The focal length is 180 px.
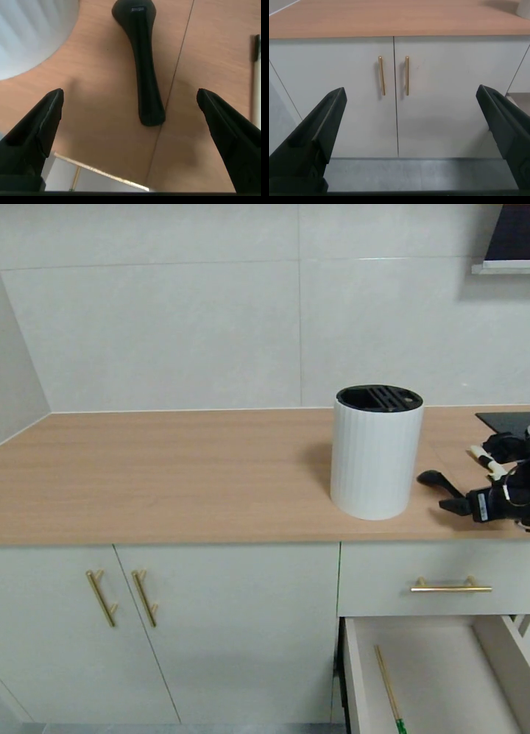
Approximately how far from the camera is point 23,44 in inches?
5.98

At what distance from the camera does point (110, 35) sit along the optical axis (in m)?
0.184

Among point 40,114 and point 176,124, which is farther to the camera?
point 176,124

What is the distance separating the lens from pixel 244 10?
0.208 m

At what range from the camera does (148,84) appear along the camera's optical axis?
0.159 meters

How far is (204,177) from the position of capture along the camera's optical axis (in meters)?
0.139

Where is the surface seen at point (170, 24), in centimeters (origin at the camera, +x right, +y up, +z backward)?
(4.4, 8.1, -19.8)

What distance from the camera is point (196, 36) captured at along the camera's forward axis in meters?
0.192

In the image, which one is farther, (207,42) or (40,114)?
(207,42)

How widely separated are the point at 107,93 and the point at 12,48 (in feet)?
0.302

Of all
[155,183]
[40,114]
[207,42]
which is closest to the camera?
[40,114]

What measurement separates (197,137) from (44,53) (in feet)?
0.533

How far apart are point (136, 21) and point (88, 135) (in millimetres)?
120

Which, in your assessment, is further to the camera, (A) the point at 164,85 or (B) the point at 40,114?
(A) the point at 164,85

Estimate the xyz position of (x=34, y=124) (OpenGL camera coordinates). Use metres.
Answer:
(-0.049, -0.013, -0.086)

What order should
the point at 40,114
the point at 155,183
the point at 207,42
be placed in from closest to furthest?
the point at 40,114 → the point at 155,183 → the point at 207,42

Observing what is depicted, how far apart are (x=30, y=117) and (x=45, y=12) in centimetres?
11.0

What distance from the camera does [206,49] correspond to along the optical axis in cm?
18.6

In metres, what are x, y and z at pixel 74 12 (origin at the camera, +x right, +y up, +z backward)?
(-0.062, 0.094, -0.189)

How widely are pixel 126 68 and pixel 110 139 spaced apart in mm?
68

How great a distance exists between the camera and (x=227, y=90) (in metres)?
0.168

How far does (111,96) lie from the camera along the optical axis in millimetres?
159
